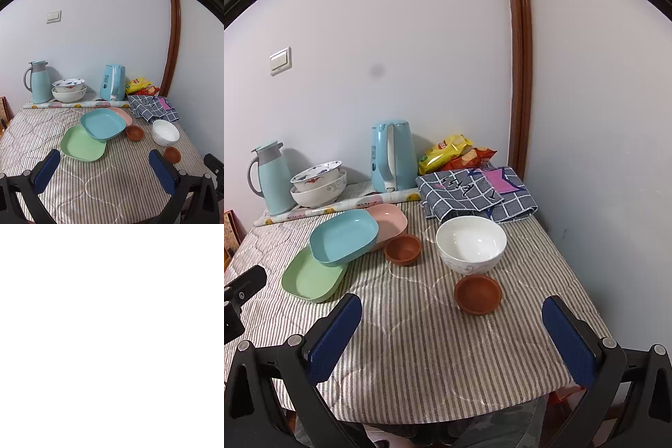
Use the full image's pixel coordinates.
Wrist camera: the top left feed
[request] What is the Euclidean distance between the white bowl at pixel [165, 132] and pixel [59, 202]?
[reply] approximately 45.2 cm
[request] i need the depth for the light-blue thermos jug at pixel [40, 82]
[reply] approximately 45.6 cm
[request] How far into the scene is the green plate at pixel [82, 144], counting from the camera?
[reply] approximately 33.5 cm
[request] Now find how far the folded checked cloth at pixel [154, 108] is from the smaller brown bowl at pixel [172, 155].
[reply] approximately 27.9 cm
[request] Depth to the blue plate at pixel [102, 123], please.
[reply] approximately 38.4 cm
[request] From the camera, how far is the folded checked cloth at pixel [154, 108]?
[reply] approximately 53.6 cm
